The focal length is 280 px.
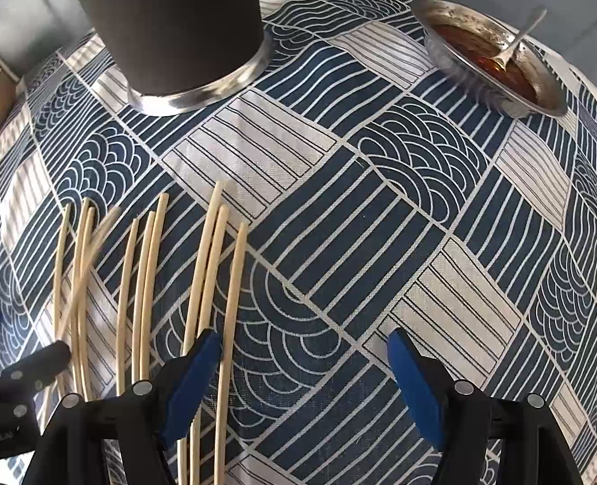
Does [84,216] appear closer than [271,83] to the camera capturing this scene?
Yes

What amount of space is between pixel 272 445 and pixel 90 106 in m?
0.279

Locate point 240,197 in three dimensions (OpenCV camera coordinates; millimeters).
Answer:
(-29, -23, 137)

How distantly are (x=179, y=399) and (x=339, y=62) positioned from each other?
0.689 ft

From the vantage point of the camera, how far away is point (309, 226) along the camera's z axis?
132mm

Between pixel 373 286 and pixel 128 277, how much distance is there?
12.5 centimetres

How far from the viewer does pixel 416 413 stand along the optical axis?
0.071 metres

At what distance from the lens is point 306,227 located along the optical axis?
132 millimetres

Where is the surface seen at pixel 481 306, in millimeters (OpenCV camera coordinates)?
(99, 33, 121)

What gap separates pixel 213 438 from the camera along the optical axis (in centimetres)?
10.5

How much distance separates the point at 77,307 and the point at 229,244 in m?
0.105

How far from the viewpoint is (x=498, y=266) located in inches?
4.98

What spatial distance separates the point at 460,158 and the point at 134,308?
20.5 cm

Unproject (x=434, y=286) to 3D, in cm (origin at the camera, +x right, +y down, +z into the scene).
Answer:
(6.8, 2.1, 12.4)

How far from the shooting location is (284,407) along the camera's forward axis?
0.361 feet

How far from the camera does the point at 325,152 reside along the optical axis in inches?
5.65

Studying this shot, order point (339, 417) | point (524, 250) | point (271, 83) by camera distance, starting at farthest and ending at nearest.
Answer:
point (271, 83)
point (524, 250)
point (339, 417)

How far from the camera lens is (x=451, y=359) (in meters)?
0.114

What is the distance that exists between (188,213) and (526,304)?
20.1 centimetres

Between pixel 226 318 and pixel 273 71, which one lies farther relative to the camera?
pixel 273 71

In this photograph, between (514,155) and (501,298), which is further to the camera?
(514,155)

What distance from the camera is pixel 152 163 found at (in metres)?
0.144

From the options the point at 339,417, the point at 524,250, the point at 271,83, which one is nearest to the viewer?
the point at 339,417
